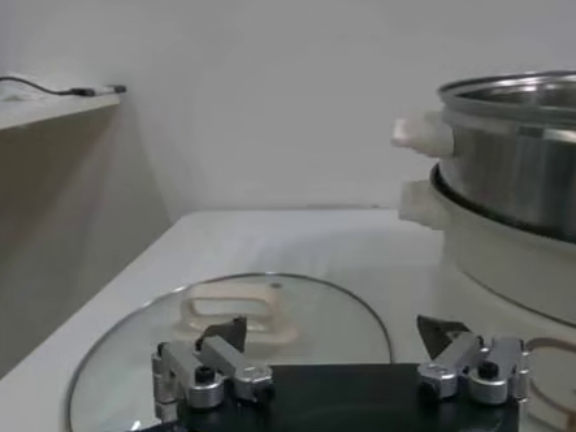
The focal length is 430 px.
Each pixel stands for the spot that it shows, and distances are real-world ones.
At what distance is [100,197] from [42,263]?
211 mm

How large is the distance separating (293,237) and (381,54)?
29.9cm

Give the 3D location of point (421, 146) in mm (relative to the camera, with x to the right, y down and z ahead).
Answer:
(100, -52, 313)

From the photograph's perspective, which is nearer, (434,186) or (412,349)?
(434,186)

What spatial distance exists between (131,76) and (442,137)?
571 mm

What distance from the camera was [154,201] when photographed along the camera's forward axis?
0.781 metres

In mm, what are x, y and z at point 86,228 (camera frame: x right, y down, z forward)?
(-380, 24, 825)

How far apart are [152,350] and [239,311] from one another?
0.108 metres

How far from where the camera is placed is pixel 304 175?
2.342 feet

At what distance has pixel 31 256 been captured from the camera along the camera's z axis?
87.0 centimetres

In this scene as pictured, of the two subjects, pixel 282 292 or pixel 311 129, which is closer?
pixel 282 292

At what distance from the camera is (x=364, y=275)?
0.510 metres

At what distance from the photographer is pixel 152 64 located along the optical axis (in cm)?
69.7

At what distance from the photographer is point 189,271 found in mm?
556

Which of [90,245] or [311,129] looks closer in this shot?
[311,129]

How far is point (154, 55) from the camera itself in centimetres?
69.1

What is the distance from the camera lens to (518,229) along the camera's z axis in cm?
24.9

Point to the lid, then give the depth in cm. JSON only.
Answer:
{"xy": [268, 298], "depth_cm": 36.2}
